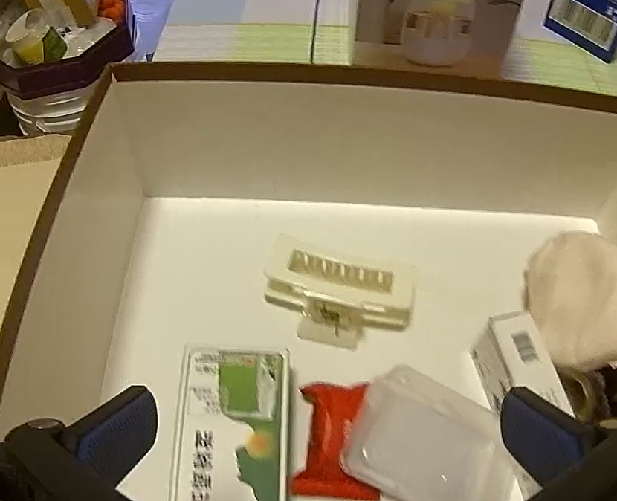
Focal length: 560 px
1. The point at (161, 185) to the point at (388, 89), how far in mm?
161
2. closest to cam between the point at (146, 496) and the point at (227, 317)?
point at (146, 496)
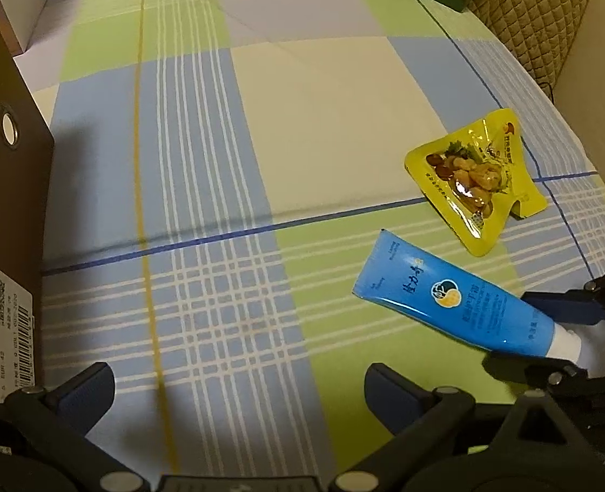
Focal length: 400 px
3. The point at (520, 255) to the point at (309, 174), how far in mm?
146
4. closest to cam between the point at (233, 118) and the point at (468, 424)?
point at (468, 424)
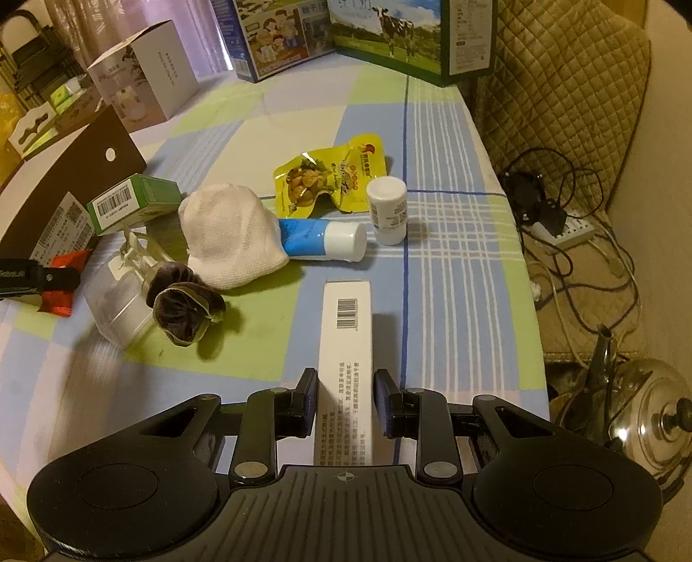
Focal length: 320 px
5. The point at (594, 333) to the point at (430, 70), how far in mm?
516
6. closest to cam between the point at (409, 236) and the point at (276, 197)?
point at (409, 236)
